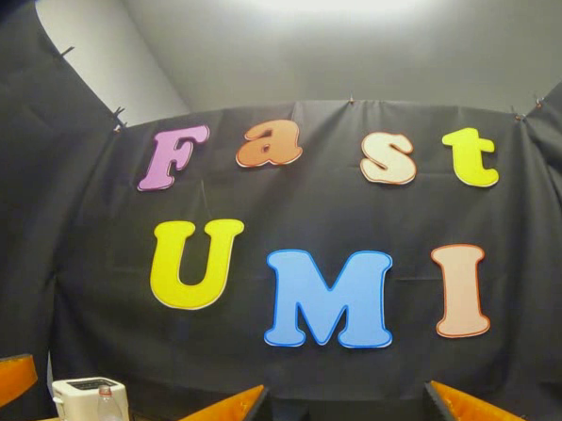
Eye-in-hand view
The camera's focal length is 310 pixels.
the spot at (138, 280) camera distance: 0.916 m
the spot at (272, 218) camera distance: 0.891 m
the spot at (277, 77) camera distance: 2.184 m
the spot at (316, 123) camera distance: 1.047 m
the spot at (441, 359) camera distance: 0.591 m
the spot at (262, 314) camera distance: 0.764 m
